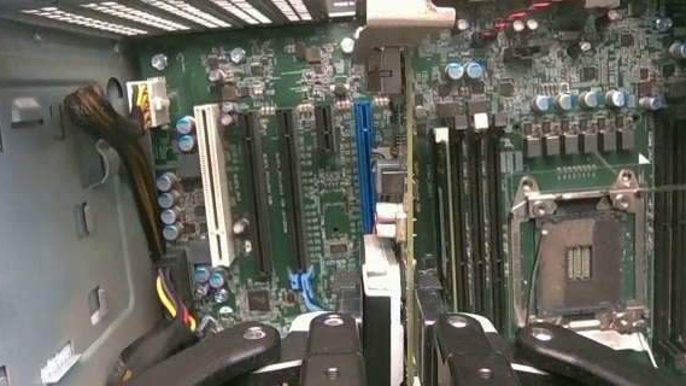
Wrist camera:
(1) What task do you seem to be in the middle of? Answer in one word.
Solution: Assembly
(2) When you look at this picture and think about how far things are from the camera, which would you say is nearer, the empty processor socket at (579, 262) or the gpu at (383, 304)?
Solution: gpu
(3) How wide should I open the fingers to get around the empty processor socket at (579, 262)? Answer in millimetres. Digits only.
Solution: 48
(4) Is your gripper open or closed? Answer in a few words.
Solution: Closed around a circuit card
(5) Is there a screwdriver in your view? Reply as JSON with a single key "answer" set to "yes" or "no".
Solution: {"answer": "no"}
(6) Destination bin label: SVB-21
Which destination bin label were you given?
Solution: The destination bin label is SVB-21.
